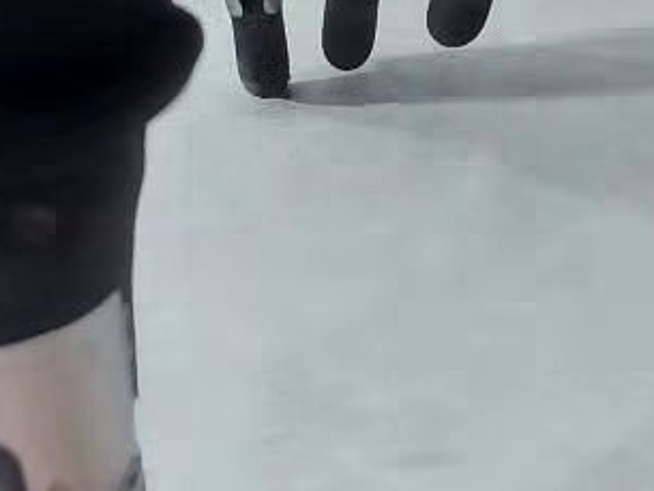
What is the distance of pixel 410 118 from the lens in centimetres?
20.3

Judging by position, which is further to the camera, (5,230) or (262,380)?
(262,380)

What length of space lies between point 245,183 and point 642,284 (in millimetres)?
110

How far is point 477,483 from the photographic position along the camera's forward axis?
155 millimetres

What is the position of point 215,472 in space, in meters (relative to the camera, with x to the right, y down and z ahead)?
(-0.026, 0.053, 0.151)

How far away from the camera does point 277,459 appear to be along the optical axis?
153 millimetres

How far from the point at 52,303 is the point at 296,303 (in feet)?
0.353

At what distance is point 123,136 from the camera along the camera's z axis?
0.067 meters

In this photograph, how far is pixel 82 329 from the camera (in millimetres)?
72

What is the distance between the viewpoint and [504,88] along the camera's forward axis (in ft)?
0.694

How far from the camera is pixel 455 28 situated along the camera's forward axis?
0.192 m

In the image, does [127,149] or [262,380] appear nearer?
[127,149]

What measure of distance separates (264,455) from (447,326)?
57mm

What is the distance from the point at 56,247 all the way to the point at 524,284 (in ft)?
0.462

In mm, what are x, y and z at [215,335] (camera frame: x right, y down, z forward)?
(-29, 23, 166)

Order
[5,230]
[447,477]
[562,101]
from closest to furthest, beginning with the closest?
[5,230] < [447,477] < [562,101]

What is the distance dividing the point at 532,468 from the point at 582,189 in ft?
0.267

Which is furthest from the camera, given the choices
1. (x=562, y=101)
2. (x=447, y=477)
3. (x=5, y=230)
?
(x=562, y=101)

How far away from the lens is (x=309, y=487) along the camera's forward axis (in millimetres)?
151

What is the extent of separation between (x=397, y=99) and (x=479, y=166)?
0.033 meters

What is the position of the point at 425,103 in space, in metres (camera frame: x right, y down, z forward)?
(0.030, -0.045, 0.206)

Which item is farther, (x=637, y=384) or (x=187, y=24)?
(x=637, y=384)

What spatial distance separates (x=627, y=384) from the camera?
0.169 metres
